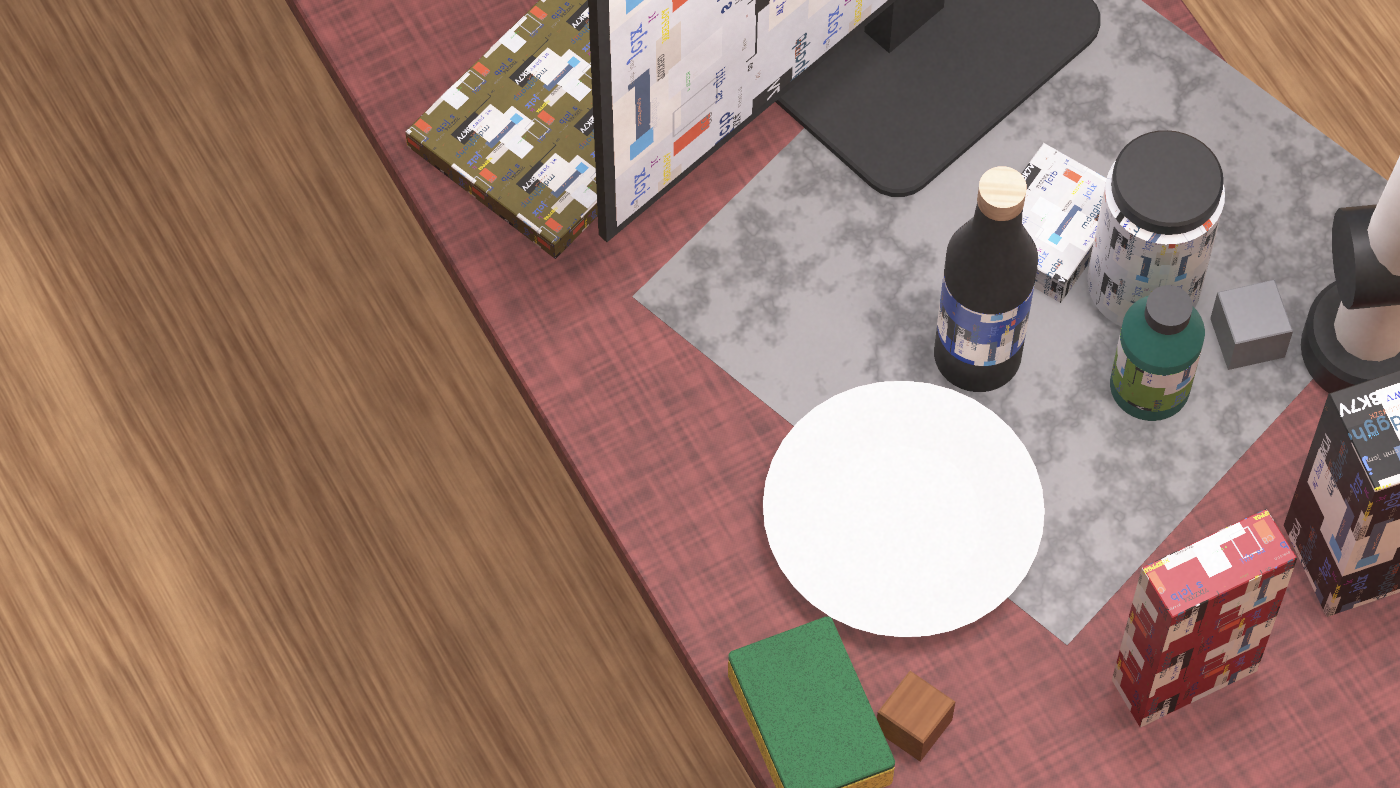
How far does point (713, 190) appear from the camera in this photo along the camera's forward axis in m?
2.651

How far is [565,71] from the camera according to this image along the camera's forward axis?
2.667 metres

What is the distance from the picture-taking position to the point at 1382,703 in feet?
8.148

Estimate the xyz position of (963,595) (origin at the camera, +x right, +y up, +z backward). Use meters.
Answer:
(0.173, -0.133, -2.503)

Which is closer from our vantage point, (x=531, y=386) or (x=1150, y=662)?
(x=1150, y=662)

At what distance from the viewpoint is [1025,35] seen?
2695 millimetres

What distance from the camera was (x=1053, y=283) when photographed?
2.595 m

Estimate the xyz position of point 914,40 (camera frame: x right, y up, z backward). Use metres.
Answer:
(0.152, 0.250, -2.693)

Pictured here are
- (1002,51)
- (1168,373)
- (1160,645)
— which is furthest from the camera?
(1002,51)

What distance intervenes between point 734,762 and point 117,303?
2.285 feet

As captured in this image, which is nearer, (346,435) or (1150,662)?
(1150,662)

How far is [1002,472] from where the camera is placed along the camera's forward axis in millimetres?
2541

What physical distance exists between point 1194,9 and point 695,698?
823 mm

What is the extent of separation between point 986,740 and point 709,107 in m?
0.450

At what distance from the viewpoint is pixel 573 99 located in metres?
2.657

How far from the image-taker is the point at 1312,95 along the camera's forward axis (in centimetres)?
347.4

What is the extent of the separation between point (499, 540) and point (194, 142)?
19.16 inches
